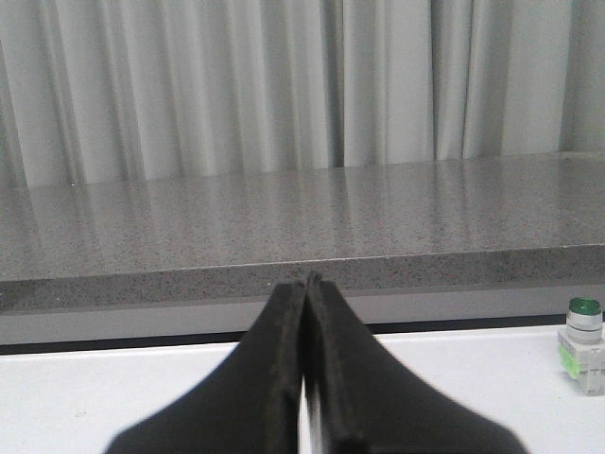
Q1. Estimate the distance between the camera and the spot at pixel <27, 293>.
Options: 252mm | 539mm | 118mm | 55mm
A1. 539mm

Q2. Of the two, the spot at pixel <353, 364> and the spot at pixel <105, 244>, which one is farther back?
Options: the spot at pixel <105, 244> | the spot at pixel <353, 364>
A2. the spot at pixel <105, 244>

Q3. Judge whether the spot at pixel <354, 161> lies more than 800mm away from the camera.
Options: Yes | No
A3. Yes

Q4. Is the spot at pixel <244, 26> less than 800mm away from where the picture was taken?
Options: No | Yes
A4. No

